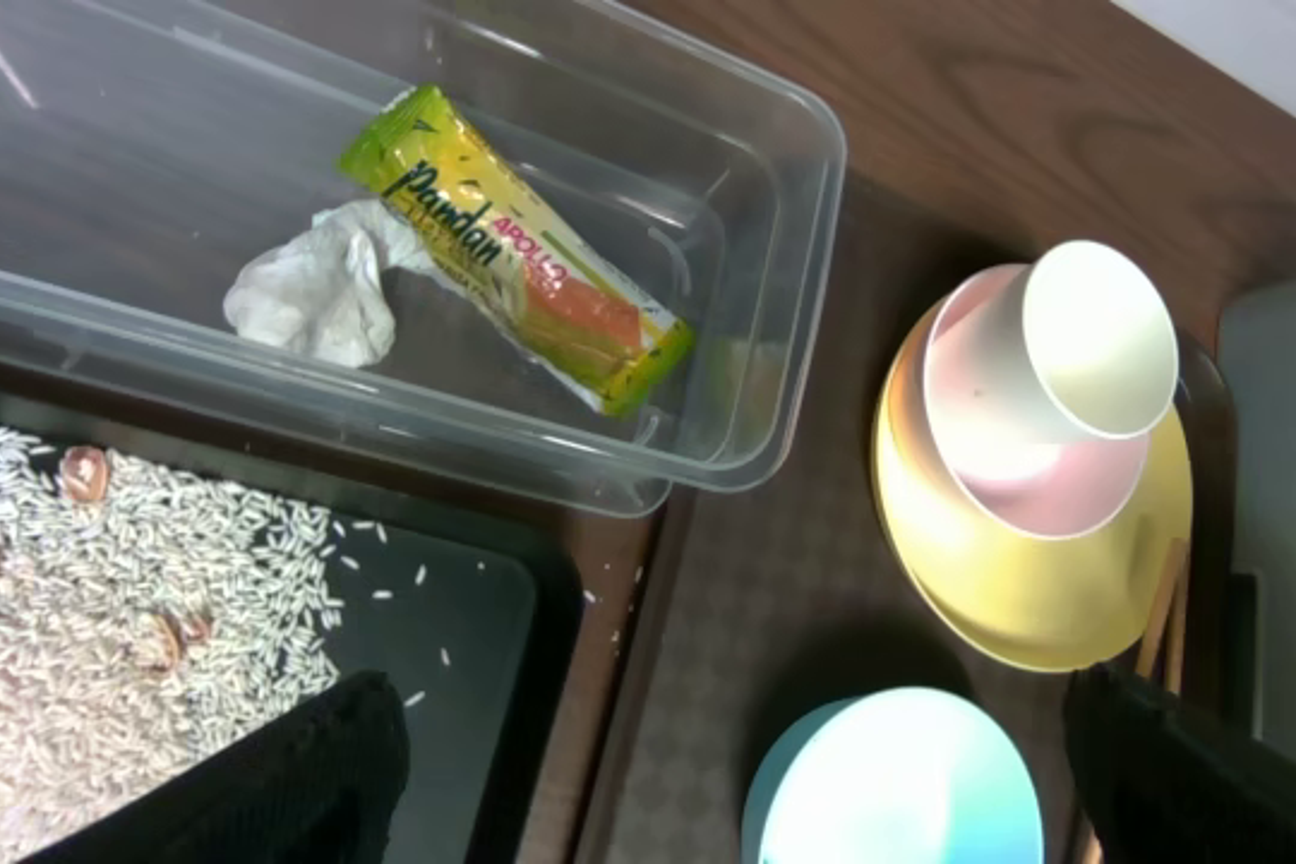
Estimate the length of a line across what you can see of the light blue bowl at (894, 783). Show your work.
Actual size ≈ 11.0 cm
Edges: (757, 776), (1028, 776)
Size in the image = 1028 − 757 = 271 px
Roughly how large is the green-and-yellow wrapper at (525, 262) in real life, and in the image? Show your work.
Actual size ≈ 13.2 cm
Edges: (376, 120), (652, 383)
Size in the image = √((652 − 376)² + (383 − 120)²) = 381 px
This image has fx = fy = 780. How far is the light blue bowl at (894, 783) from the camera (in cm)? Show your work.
Distance from the camera = focal length × actual size / size in the image = 780 × 11.0 / 271 = 31.7 cm
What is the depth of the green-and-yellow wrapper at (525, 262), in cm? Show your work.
Distance from the camera = focal length × actual size / size in the image = 780 × 13.2 / 381 = 27.0 cm
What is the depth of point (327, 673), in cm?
26.2
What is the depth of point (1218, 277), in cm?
46.1
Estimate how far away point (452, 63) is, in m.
0.282
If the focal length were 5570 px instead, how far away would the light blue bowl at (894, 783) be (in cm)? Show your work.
Distance from the camera = focal length × actual size / size in the image = 5570 × 11.0 / 271 = 226.1 cm
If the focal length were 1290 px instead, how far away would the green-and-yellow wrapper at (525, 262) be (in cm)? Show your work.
Distance from the camera = focal length × actual size / size in the image = 1290 × 13.2 / 381 = 44.7 cm
